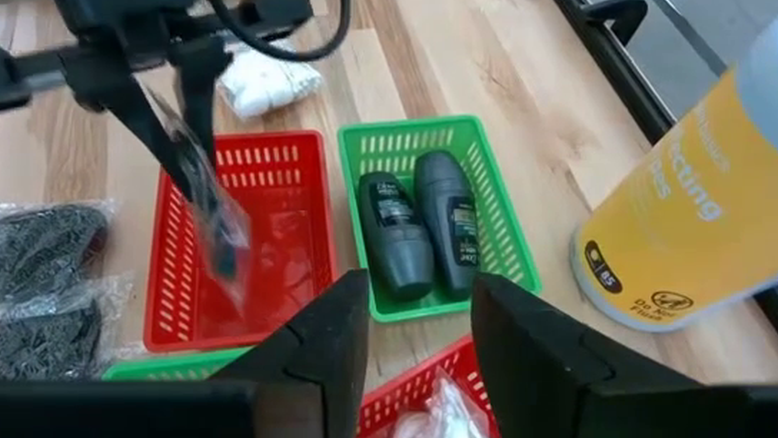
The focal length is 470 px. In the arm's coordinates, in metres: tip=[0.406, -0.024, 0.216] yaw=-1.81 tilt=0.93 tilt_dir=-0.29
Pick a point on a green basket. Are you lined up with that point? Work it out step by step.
Green basket: pixel (381, 146)
Where the gripper would land if lowered straight down: (363, 425)
Error right in the picture ≈ 0.007 m
Error up in the picture ≈ 0.196 m
Picture right, in the arm's axes = (cos(yaw), sin(yaw)) = (cos(-1.81), sin(-1.81)) = (-0.237, -0.972)
Picture up, in the arm's axes = (-sin(yaw), cos(yaw)) = (0.972, -0.237)
Move = error right × picture right + error up × picture up = 0.007 × (-0.237, -0.972) + 0.196 × (0.972, -0.237) = (0.189, -0.053) m
New position = tip + move = (0.406, -0.024) + (0.189, -0.053) = (0.595, -0.077) m
Length of the move = √(0.189² + (-0.053)²) = 0.196 m
Lined up (within 0.02 m)? 0.196 ≥ 0.02, so no
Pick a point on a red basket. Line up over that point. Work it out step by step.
Red basket: pixel (269, 162)
Where the gripper would land if lowered straight down: (363, 425)
Error right in the picture ≈ -0.079 m
Error up in the picture ≈ 0.179 m
Picture right, in the arm's axes = (cos(yaw), sin(yaw)) = (cos(-1.81), sin(-1.81)) = (-0.237, -0.972)
Picture up, in the arm's axes = (-sin(yaw), cos(yaw)) = (0.972, -0.237)
Move = error right × picture right + error up × picture up = -0.079 × (-0.237, -0.972) + 0.179 × (0.972, -0.237) = (0.193, 0.034) m
New position = tip + move = (0.406, -0.024) + (0.193, 0.034) = (0.599, 0.010) m
Length of the move = √(0.193² + 0.034²) = 0.196 m
Already lined up (within 0.02 m)? 0.196 ≥ 0.02, so no
